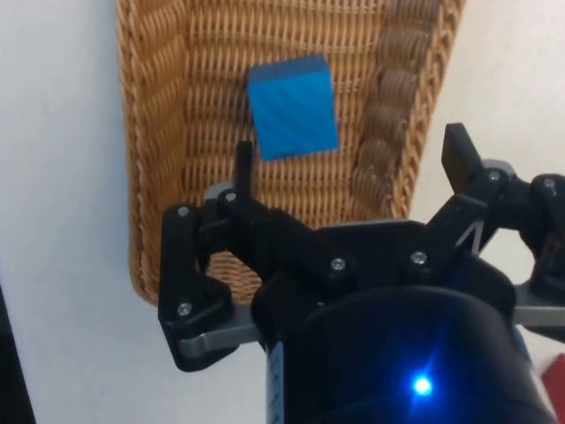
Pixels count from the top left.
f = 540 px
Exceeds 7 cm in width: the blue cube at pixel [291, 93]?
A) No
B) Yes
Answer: A
